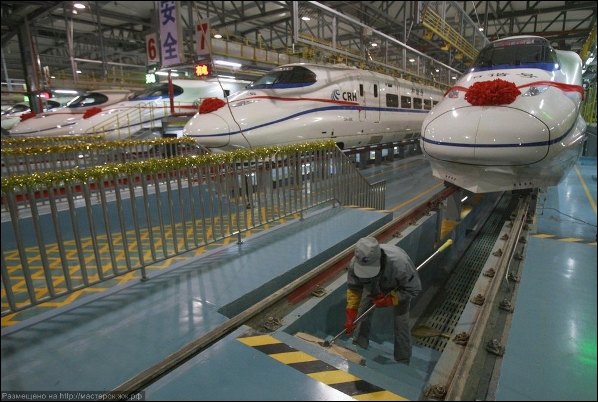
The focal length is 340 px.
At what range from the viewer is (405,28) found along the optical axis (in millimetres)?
10891

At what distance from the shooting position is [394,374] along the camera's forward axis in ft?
9.84

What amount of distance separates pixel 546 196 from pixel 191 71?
10.3m

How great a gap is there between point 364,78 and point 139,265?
7.69 m

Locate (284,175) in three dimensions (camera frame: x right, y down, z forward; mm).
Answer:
(-210, -369, 4961)

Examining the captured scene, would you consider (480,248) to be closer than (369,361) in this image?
No

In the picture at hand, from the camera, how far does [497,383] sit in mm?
2291

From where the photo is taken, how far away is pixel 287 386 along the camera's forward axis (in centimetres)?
191

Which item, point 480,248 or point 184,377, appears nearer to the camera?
point 184,377

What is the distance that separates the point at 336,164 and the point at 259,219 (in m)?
1.86

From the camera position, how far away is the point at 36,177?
2785mm

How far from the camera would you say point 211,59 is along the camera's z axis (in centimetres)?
425

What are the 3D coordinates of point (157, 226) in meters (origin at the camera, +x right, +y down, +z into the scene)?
(-2.47, 0.44, 6.01)

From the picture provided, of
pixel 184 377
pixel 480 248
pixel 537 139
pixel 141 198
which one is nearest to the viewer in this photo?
pixel 184 377

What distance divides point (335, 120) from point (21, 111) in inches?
763

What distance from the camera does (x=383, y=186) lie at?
23.0 feet

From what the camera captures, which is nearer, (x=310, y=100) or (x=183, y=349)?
(x=183, y=349)

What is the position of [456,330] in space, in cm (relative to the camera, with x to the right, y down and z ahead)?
(135, 110, 294)

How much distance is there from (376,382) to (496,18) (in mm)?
19366

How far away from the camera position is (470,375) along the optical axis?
2.36 metres

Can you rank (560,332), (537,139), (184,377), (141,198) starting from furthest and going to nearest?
1. (141,198)
2. (537,139)
3. (560,332)
4. (184,377)

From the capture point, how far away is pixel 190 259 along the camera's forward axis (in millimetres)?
3895

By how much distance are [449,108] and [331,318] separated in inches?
143
